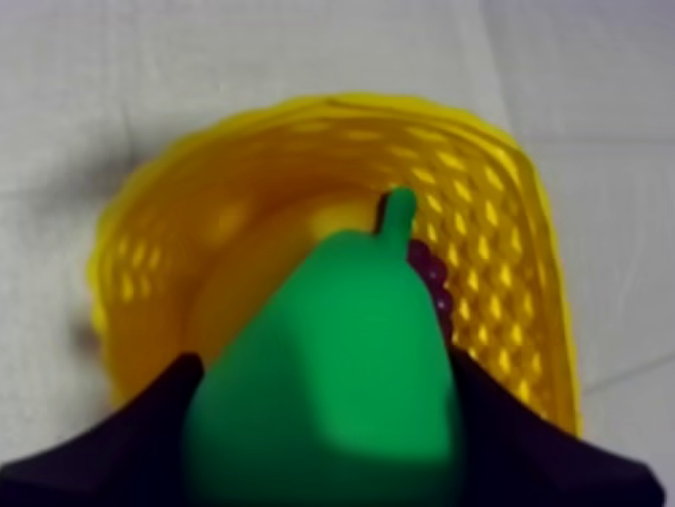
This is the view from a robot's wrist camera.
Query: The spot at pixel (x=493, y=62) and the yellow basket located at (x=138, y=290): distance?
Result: approx. 10.5 inches
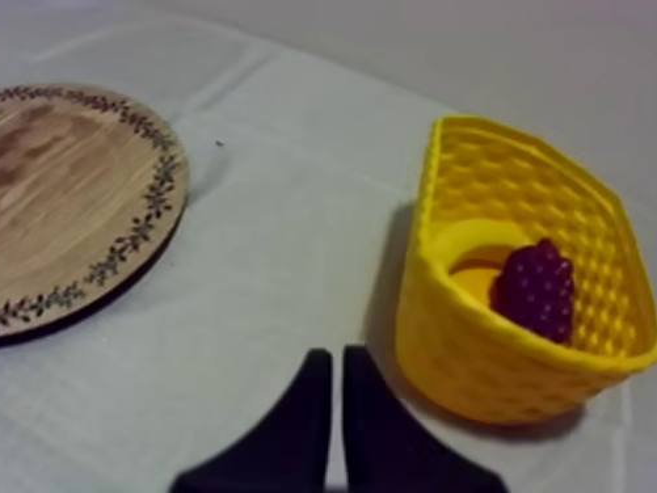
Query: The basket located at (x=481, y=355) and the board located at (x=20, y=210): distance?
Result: approx. 13.4 inches
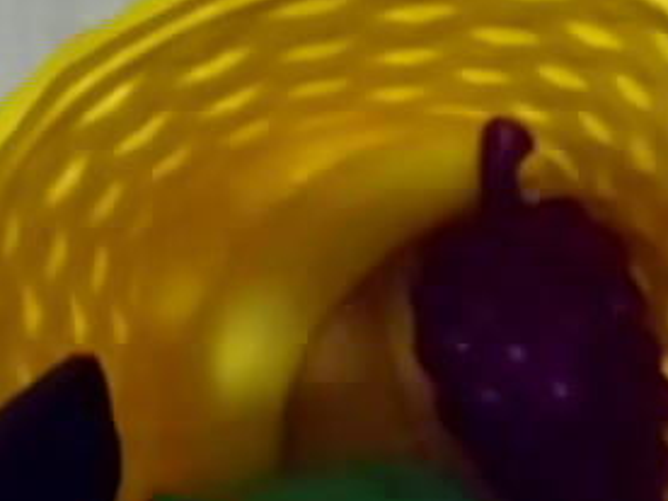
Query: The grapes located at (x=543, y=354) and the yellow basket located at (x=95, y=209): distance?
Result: approx. 4.4 inches
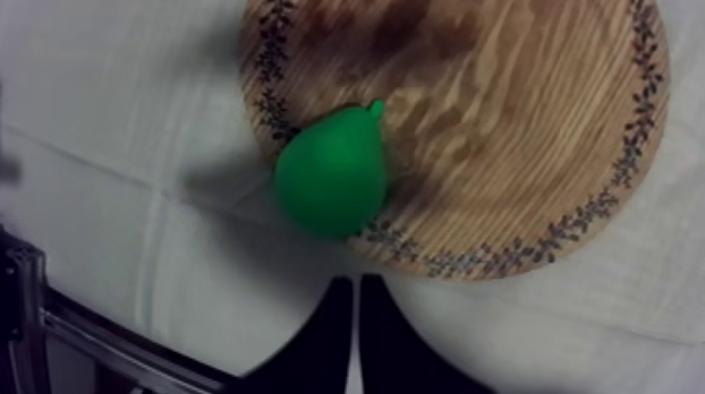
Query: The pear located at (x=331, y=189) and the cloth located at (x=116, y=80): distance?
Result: approx. 7.9 inches
